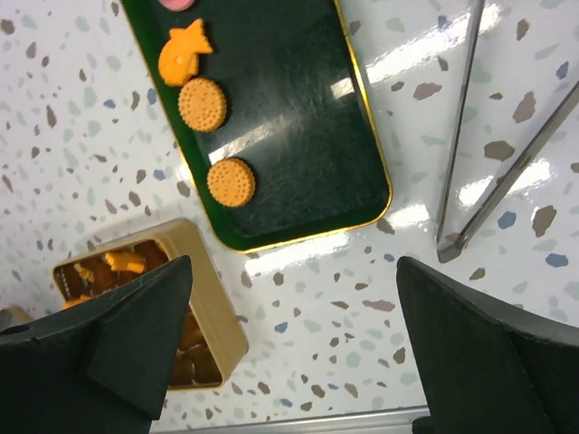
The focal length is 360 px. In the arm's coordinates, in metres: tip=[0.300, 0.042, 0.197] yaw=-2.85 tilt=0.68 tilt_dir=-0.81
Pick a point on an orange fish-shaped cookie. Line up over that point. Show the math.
Orange fish-shaped cookie: at (187, 42)
Where the gripper would land: (367, 188)
Gap right in the picture ≈ -0.159 m
Gap up in the picture ≈ 0.125 m
Picture right, in the arm's axes = (cos(yaw), sin(yaw)) = (cos(-2.85), sin(-2.85)) = (-0.958, -0.287)
Picture up, in the arm's axes = (-sin(yaw), cos(yaw)) = (0.287, -0.958)
Move = gap right × picture right + gap up × picture up = -0.159 × (-0.958, -0.287) + 0.125 × (0.287, -0.958) = (0.188, -0.074) m
Target = tip + move = (0.300, 0.042) + (0.188, -0.074) = (0.488, -0.032) m
Length of the move = √(0.188² + (-0.074)²) = 0.202 m
Lined up already (within 0.02 m)? 0.202 ≥ 0.02, so no
